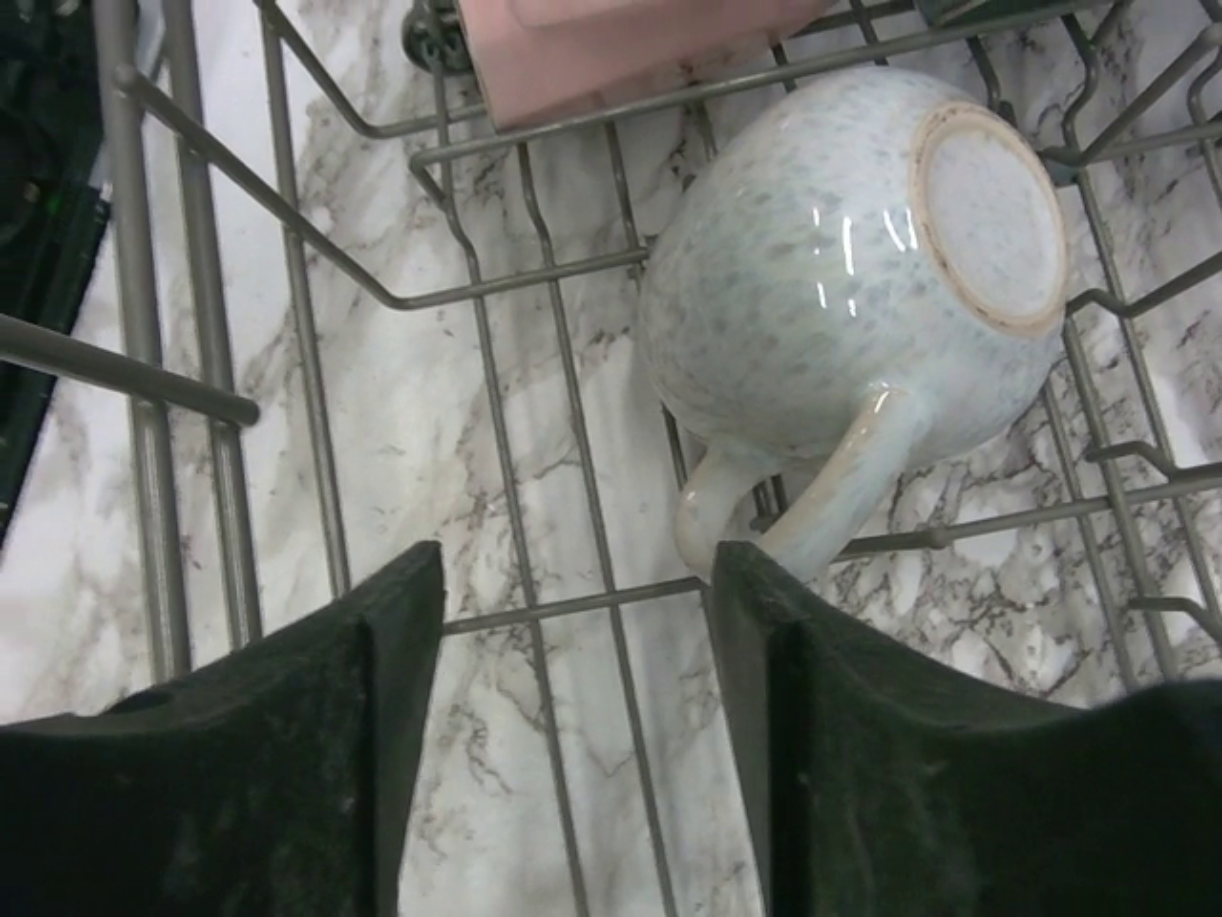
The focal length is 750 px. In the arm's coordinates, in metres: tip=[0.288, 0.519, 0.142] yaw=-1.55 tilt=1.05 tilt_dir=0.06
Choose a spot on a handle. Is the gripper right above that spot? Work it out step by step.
Handle: at (867, 463)
Spot straight below the gripper: (617, 570)
Error right in the image ≈ 0.058 m
Error up in the image ≈ 0.018 m
Image right, in the arm's axes = (cos(yaw), sin(yaw)) = (cos(-1.55), sin(-1.55)) = (0.021, -1.000)
Image up, in the arm's axes = (-sin(yaw), cos(yaw)) = (1.000, 0.021)
Move = error right × image right + error up × image up = 0.058 × (0.021, -1.000) + 0.018 × (1.000, 0.021) = (0.019, -0.058) m
New position = tip + move = (0.288, 0.519) + (0.019, -0.058) = (0.307, 0.461) m
Distance to move = √(0.019² + (-0.058)²) = 0.061 m
Lined up (within 0.02 m)? 0.061 ≥ 0.02, so no
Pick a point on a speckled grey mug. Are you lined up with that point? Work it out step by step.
Speckled grey mug: at (854, 291)
Spot straight below the gripper: (617, 570)
Error right in the image ≈ 0.055 m
Error up in the image ≈ 0.050 m
Image right, in the arm's axes = (cos(yaw), sin(yaw)) = (cos(-1.55), sin(-1.55)) = (0.021, -1.000)
Image up, in the arm's axes = (-sin(yaw), cos(yaw)) = (1.000, 0.021)
Move = error right × image right + error up × image up = 0.055 × (0.021, -1.000) + 0.050 × (1.000, 0.021) = (0.051, -0.054) m
New position = tip + move = (0.288, 0.519) + (0.051, -0.054) = (0.339, 0.465) m
Distance to move = √(0.051² + (-0.054)²) = 0.074 m
Lined up (within 0.02 m)? 0.074 ≥ 0.02, so no
